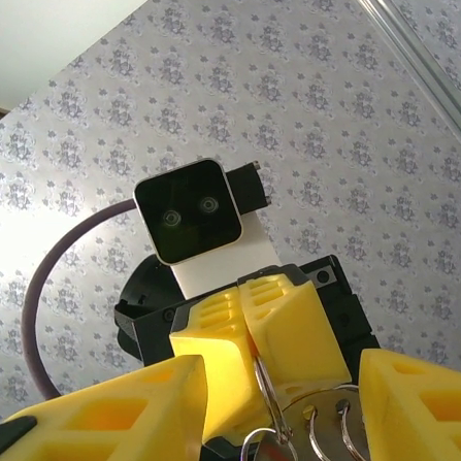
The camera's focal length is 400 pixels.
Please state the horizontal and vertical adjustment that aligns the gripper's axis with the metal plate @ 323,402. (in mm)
14 right, 38 down
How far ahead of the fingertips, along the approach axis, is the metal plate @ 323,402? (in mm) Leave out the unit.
23
